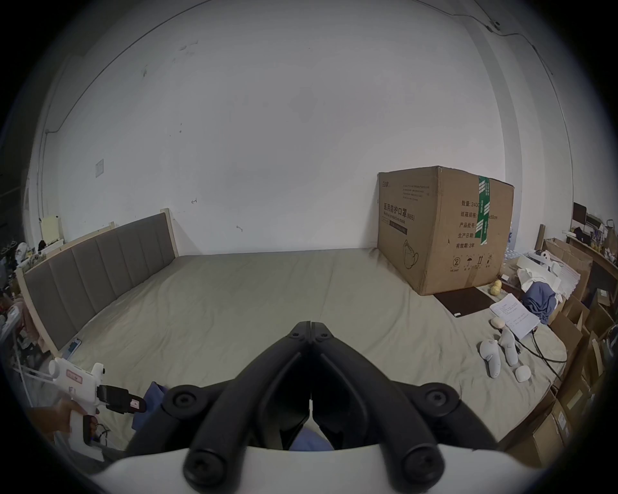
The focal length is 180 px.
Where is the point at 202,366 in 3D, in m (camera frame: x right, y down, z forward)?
(-0.281, 0.314, 0.364)

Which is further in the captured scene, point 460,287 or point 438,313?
point 460,287

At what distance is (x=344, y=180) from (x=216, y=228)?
925 millimetres

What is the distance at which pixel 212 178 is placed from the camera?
1070mm

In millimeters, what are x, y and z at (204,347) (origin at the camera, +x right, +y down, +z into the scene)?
(-303, 293, 428)

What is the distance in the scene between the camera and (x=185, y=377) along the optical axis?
0.318 metres

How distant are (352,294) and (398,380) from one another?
1.285ft

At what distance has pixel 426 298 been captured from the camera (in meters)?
0.607

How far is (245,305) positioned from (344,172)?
927 mm

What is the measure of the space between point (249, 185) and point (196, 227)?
1.711ft

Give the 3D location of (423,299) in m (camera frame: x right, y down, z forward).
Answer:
(0.444, 0.202, 0.600)

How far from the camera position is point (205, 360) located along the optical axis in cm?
38.4

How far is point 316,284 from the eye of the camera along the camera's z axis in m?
0.779

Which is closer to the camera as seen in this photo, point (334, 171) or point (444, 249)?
point (444, 249)

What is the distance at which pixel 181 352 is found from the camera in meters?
0.395

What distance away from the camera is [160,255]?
1011 millimetres

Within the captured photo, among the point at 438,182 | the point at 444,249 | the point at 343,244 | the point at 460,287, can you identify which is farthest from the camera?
the point at 343,244

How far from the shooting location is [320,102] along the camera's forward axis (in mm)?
911

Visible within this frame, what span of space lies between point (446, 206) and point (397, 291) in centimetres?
38.2

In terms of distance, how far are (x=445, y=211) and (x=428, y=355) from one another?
473 millimetres

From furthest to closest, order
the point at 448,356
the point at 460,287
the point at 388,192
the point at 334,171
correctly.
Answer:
the point at 334,171
the point at 388,192
the point at 460,287
the point at 448,356

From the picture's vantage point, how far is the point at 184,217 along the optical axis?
115.4cm

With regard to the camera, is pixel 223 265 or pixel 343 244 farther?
pixel 343 244
